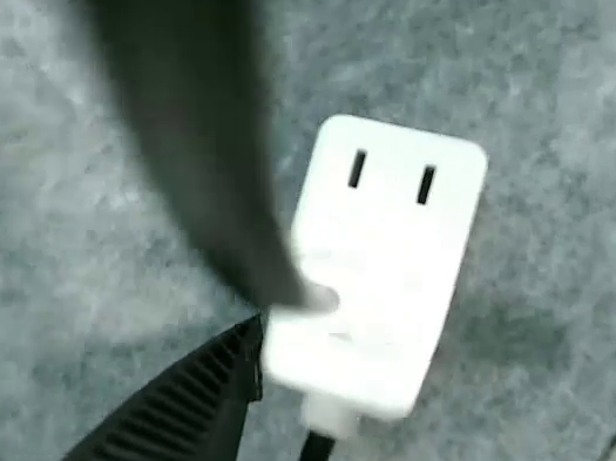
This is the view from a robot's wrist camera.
Input: Give me the width of the white outlet socket seen at (x=391, y=266), please. A rough figure will do.
Output: 31 millimeters.
Input: Next: overall length of the white outlet socket seen at (x=391, y=266). A rough figure will do.
Output: 53 millimeters.
